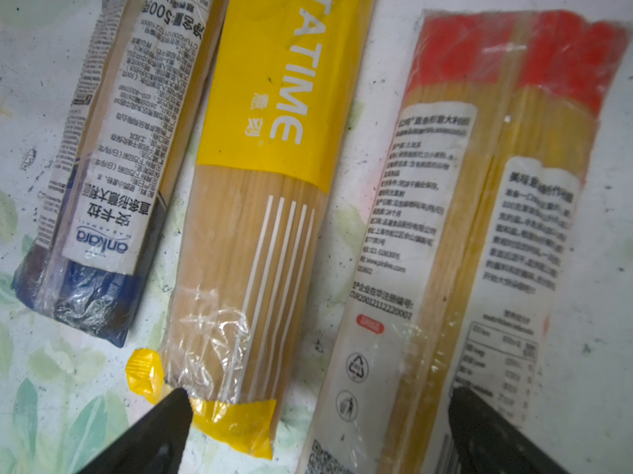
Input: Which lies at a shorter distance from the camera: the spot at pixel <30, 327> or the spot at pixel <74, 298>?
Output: The spot at pixel <74, 298>
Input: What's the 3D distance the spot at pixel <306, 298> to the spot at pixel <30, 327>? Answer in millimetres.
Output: 210 millimetres
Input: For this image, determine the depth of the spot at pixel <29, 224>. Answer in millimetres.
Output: 207 millimetres
